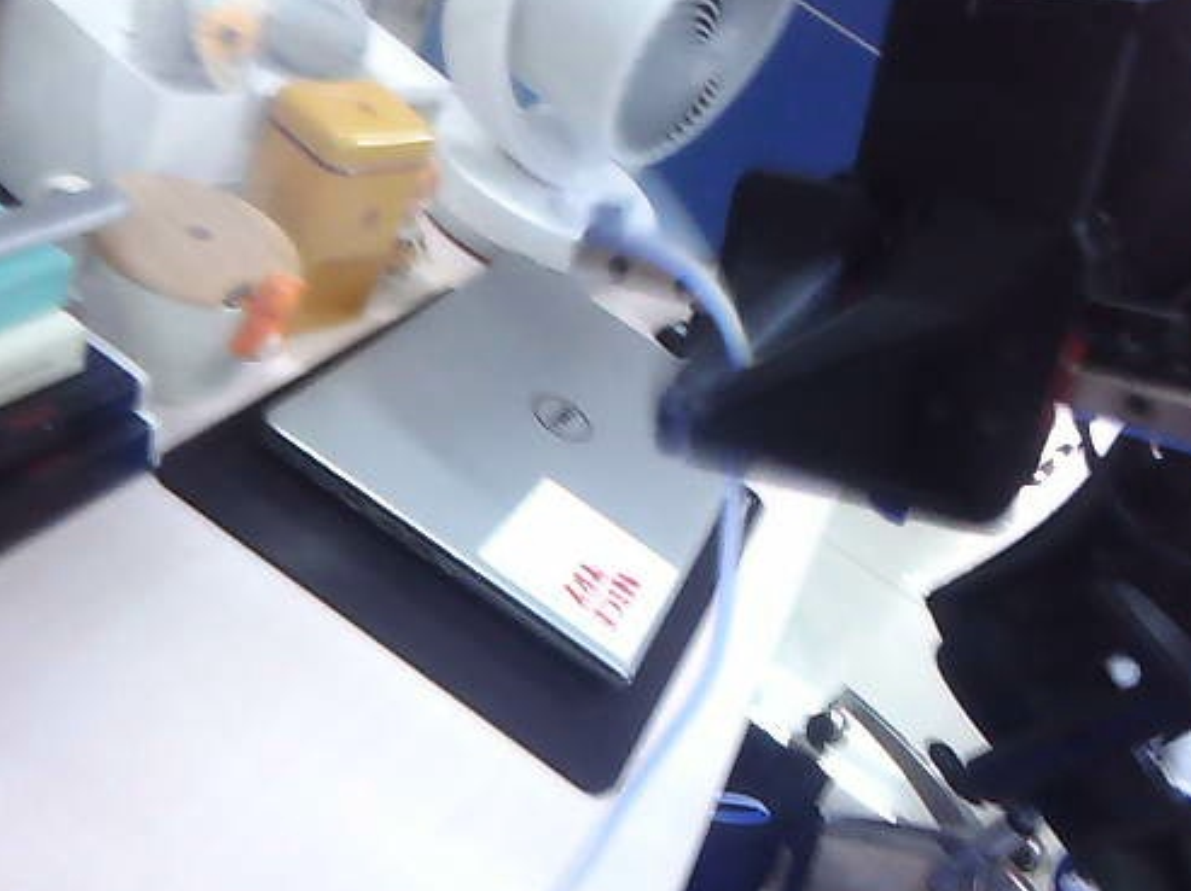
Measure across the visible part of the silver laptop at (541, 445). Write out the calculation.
Real size ~ 23.0 cm
Endpoints: (382, 337), (699, 552)
Size in the image = sqrt((699 - 382)**2 + (552 - 337)**2) = 383 px
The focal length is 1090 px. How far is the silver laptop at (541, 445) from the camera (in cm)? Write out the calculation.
Distance = focal length * real size / size in the image = 1090 * 23.0 / 383 = 65.5 cm
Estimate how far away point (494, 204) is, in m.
0.810
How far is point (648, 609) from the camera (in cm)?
58.8
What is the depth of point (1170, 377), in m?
0.204
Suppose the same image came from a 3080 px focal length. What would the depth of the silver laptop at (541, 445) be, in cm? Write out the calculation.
Distance = focal length * real size / size in the image = 3080 * 23.0 / 383 = 185.0 cm
